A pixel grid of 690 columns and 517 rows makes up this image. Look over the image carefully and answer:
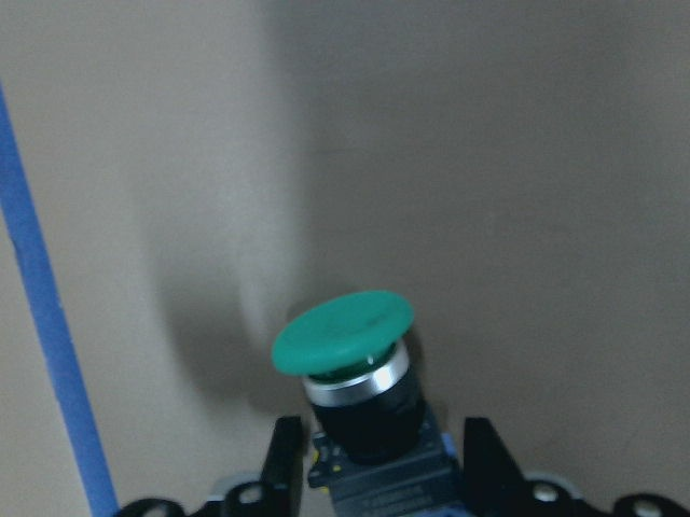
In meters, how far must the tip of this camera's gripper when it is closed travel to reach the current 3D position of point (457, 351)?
0.038

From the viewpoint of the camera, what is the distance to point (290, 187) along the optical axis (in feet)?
0.473

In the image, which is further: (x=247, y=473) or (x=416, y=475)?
(x=247, y=473)

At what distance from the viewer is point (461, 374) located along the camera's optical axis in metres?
0.153

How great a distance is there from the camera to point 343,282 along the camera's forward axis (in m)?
0.148

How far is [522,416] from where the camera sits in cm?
15.5

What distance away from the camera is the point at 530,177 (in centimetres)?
14.2

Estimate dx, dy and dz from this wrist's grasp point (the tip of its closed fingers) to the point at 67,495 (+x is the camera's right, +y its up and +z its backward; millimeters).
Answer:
(-105, -20, -3)

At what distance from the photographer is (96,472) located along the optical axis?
0.162 meters

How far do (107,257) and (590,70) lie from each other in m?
0.148

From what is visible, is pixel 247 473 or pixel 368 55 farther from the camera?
pixel 247 473

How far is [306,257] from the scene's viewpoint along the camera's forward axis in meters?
0.147

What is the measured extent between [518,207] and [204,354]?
0.104 m

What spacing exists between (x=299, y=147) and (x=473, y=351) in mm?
80

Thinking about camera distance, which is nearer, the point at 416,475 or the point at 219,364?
the point at 416,475

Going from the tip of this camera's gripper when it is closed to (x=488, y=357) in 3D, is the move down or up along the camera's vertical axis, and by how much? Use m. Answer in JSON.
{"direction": "up", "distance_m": 0.028}

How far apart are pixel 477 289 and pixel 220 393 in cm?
8.5

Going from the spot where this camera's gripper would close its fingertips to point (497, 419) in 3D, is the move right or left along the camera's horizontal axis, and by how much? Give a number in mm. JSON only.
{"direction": "right", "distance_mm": 34}

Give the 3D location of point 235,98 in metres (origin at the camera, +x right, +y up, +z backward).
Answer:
(-0.032, 0.045, -0.140)

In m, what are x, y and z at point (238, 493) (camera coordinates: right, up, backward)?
(-0.024, -0.052, -0.110)

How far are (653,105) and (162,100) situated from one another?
0.451 ft

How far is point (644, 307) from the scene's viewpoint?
0.485 feet

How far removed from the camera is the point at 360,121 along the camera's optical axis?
0.140 m

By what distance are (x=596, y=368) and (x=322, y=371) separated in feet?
0.289

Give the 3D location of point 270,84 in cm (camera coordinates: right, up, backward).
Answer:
(-2.2, 4.8, -13.9)
